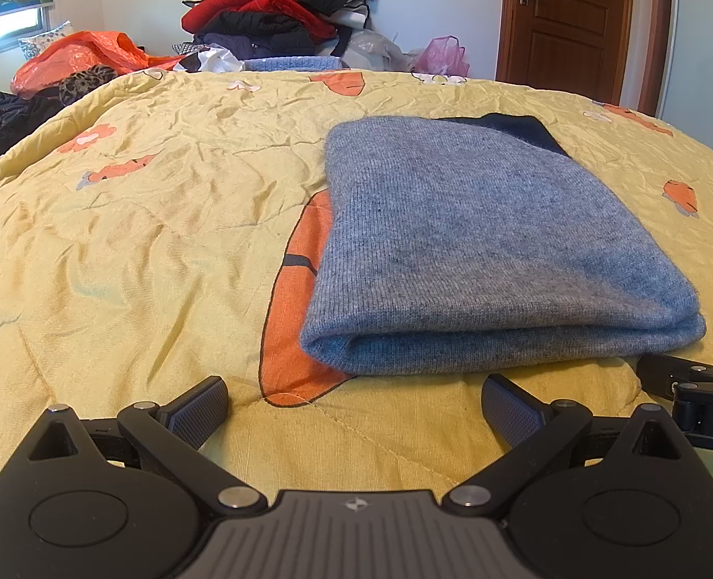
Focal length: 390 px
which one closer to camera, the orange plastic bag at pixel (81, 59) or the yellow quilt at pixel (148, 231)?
the yellow quilt
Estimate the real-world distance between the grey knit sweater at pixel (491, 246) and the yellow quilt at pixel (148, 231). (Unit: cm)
about 20.8 cm
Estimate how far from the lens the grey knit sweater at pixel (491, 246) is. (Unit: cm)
about 18.2 cm
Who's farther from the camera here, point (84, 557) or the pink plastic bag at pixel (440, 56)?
the pink plastic bag at pixel (440, 56)
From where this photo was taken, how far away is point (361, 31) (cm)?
about 164.8 cm
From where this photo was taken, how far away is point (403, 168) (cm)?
about 19.6 cm
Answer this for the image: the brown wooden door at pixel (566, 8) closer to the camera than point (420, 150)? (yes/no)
no
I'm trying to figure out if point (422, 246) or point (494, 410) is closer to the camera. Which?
point (494, 410)
